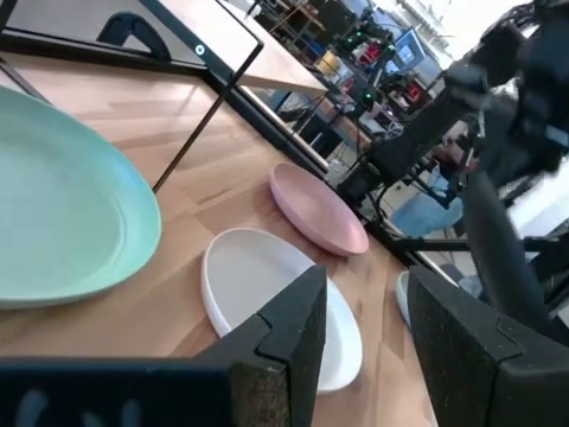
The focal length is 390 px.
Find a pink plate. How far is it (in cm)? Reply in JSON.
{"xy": [313, 206], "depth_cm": 65.7}
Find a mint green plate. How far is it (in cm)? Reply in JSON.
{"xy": [59, 221], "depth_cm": 27.8}
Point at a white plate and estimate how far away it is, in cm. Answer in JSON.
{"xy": [253, 265], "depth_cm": 40.7}
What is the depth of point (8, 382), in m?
0.04
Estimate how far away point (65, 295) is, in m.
0.22
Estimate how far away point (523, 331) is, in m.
0.07
